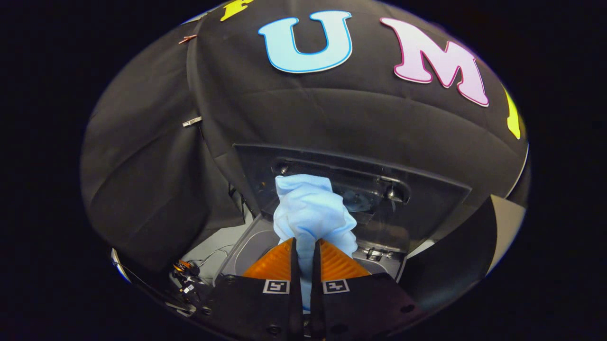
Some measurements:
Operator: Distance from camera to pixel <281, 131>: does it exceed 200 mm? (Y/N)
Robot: Y
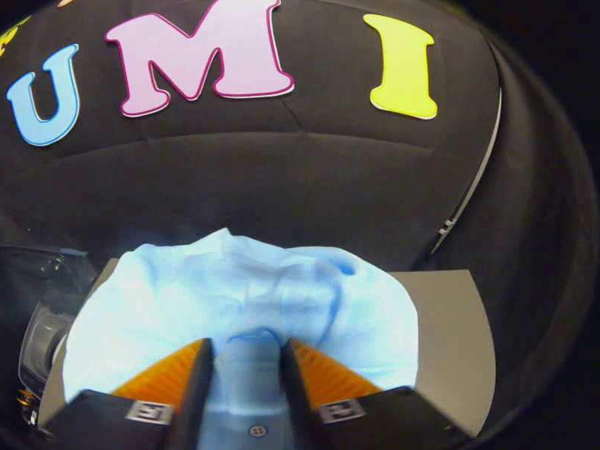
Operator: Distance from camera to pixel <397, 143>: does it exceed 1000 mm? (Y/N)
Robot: N
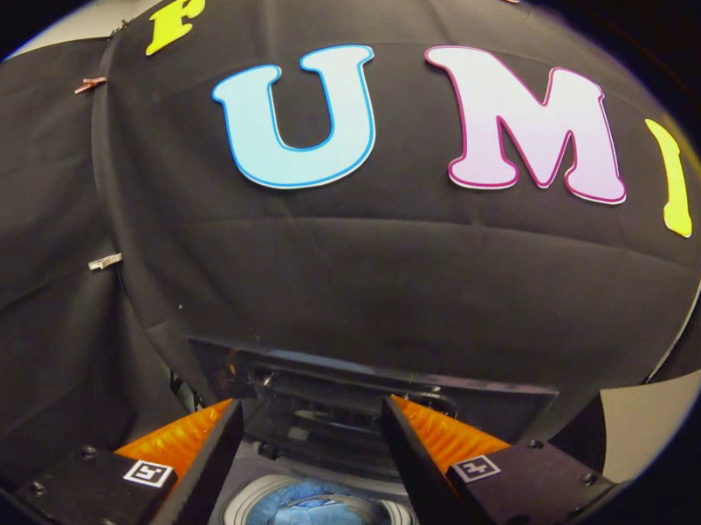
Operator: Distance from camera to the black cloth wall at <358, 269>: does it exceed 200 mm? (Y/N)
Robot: Y
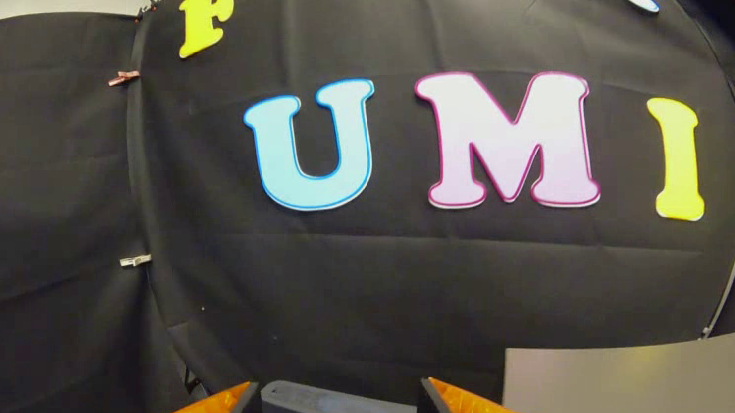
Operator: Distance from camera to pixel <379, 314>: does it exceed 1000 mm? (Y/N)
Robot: N
